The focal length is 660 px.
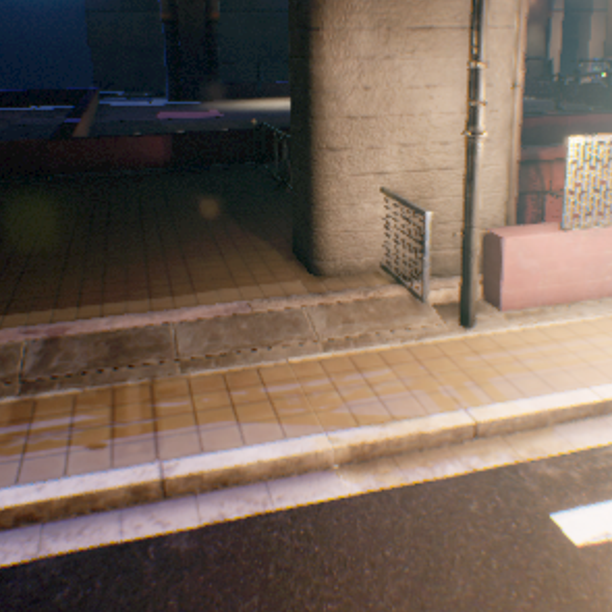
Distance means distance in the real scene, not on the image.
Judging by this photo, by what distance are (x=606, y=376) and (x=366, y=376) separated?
2.50 m

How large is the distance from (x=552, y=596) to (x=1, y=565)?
12.7 ft

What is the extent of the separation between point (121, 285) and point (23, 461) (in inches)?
147

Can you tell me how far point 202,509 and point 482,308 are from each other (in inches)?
182

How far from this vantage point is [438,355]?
298 inches

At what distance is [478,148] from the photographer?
7340 millimetres

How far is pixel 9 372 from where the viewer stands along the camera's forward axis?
7188mm

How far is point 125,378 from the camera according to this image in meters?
7.23

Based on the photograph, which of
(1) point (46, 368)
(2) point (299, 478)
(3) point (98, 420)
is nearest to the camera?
(2) point (299, 478)

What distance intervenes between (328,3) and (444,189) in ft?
10.2

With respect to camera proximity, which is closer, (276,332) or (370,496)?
(370,496)

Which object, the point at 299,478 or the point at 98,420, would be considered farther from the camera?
the point at 98,420

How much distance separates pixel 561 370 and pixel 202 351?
3.88m

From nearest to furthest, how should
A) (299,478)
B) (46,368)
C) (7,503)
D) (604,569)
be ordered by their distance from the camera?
1. (604,569)
2. (7,503)
3. (299,478)
4. (46,368)

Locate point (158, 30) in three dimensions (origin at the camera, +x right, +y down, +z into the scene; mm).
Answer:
(-10621, -19964, 45391)

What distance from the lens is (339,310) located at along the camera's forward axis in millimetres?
8330

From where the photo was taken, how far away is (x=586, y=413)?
21.9ft

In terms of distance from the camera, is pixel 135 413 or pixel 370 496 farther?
pixel 135 413

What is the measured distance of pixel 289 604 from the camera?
479 cm

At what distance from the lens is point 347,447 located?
608 centimetres

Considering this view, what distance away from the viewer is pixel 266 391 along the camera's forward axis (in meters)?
6.94

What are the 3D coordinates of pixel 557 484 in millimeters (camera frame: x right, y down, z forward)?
(2108, 1442, 5863)

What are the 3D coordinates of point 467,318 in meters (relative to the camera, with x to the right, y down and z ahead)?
(1.96, 0.10, 8.14)
